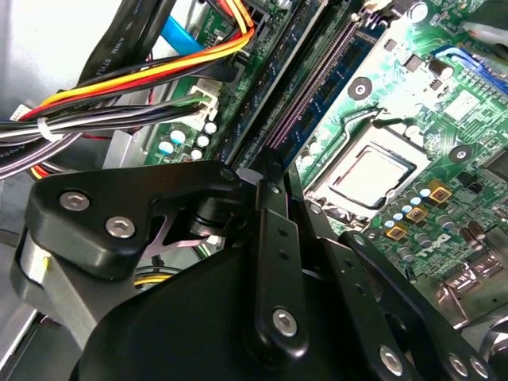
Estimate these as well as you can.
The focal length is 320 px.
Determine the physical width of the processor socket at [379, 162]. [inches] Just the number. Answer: 2.2
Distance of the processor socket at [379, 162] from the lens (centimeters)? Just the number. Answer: 17.6
